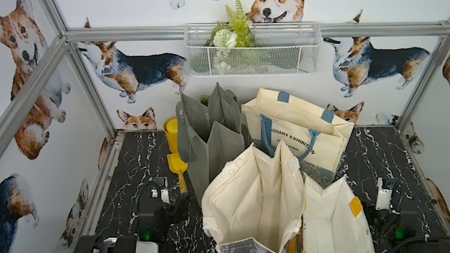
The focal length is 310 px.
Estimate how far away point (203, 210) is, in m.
0.74
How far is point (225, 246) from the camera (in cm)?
64.8
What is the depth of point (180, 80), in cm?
110.5
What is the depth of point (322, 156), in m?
0.94
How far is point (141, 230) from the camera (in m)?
0.74
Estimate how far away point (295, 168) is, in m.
0.76
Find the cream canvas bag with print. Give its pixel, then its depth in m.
(254, 203), 0.931 m
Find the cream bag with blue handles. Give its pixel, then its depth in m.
(317, 136), 0.904 m
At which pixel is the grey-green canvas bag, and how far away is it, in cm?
(212, 129), 85.2 cm
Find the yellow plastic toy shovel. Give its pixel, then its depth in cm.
(178, 164), 112.3 cm
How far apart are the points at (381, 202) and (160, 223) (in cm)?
60.0
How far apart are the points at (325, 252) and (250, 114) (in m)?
0.48
